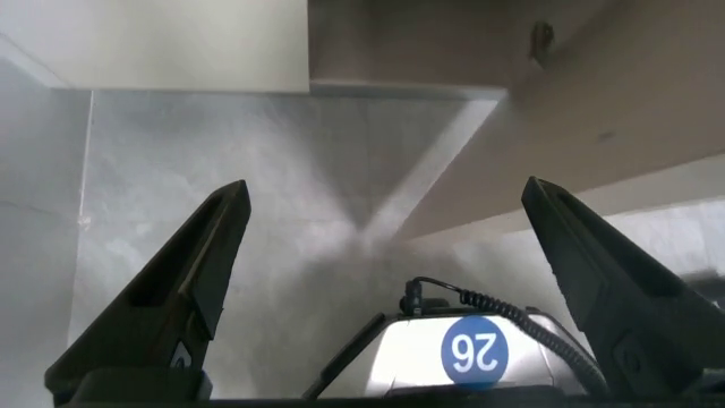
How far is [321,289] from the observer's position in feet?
2.410

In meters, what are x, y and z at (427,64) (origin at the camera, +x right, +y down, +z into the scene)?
(0.131, -0.270, 0.693)

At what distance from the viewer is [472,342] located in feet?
1.643

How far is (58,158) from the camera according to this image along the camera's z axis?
0.637 m

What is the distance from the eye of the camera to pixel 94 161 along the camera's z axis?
0.708 meters

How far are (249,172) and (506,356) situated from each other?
0.558 m

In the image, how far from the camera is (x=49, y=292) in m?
0.623

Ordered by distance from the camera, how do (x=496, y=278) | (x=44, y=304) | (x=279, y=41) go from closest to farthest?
(x=279, y=41) → (x=44, y=304) → (x=496, y=278)

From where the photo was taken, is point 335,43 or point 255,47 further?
point 335,43

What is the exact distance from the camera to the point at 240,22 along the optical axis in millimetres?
467

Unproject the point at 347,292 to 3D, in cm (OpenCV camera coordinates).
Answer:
(-2.2, 17.1, 74.0)

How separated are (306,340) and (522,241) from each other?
50.1 centimetres

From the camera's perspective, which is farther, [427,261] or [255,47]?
[427,261]

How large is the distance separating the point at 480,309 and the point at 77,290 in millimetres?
707

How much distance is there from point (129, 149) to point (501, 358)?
75.0 centimetres

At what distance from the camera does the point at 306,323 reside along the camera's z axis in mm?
726

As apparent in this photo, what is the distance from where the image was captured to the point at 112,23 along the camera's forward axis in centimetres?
46.1

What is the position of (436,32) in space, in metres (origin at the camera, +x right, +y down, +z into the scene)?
(0.150, -0.334, 0.701)

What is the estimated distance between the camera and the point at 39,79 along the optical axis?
58.7 cm

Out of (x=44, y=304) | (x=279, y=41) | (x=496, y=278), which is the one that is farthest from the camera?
(x=496, y=278)

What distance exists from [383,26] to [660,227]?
0.789 meters

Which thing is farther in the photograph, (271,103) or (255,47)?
(271,103)

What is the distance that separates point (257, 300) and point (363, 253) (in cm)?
22.6
